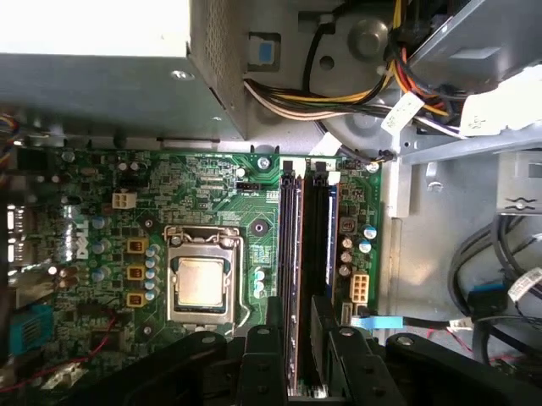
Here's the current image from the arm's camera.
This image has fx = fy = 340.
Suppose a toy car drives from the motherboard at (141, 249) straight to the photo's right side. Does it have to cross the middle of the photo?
yes
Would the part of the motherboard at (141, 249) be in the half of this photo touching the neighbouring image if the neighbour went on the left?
yes
